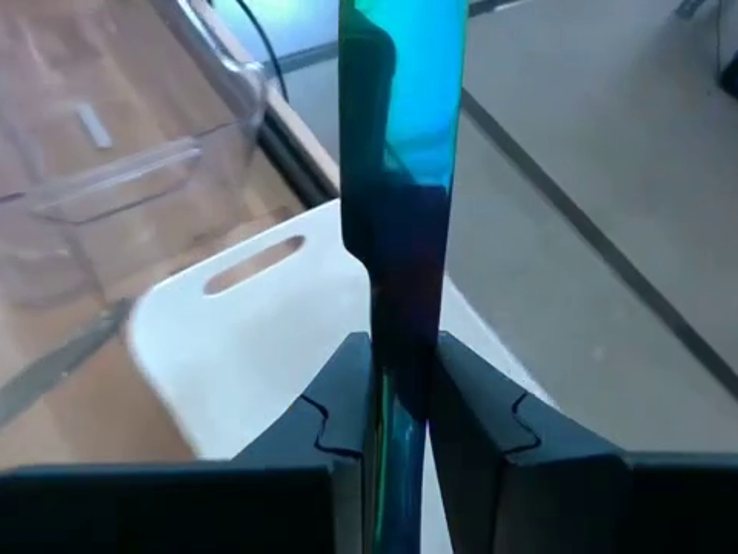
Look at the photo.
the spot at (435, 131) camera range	3 inches.
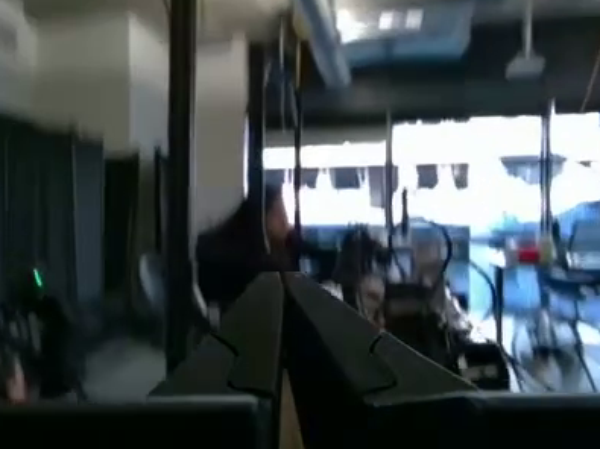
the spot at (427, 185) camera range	141 inches.
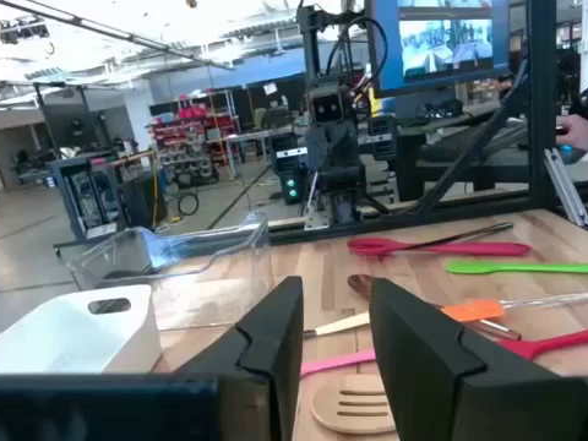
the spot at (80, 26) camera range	177 inches.
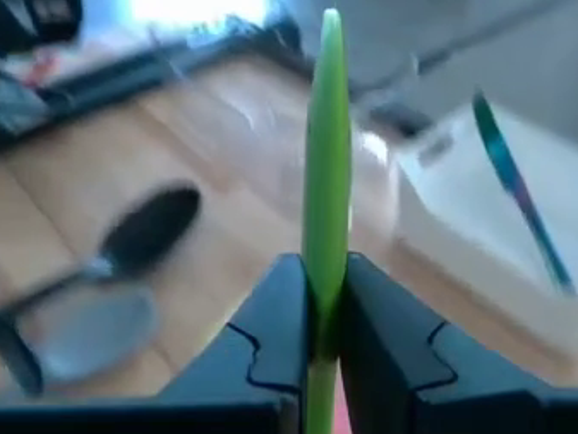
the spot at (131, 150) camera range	23 inches.
